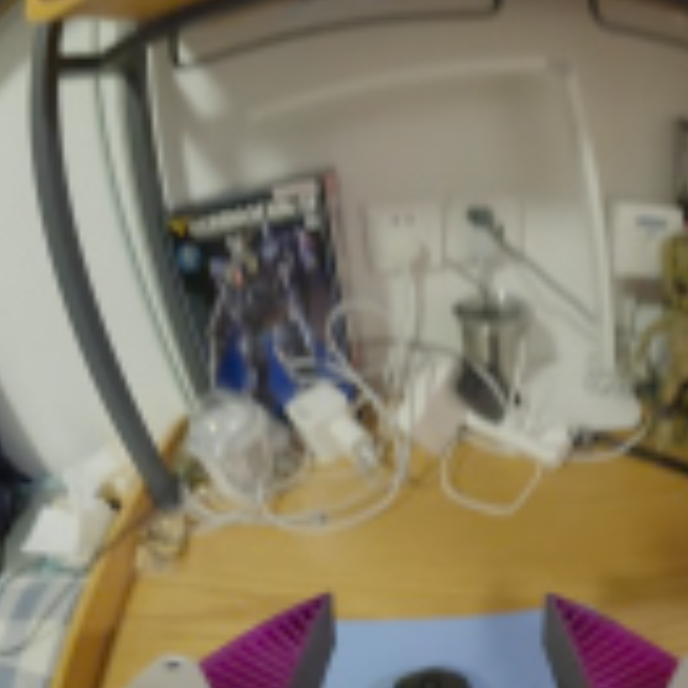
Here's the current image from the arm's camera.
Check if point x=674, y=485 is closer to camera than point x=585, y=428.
Yes
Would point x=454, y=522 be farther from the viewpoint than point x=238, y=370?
No
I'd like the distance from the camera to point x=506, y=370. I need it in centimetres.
Point x=506, y=370 lies at roughly 47 centimetres from the camera.
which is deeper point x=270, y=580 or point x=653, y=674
Of point x=270, y=580 and point x=653, y=674, the camera is farther from point x=270, y=580.
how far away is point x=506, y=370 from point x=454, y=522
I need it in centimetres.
The estimated distance from point x=506, y=370 to point x=454, y=522 is 17 centimetres.
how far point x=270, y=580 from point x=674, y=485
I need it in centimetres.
Point x=270, y=580 and point x=674, y=485 sit about 42 centimetres from each other.
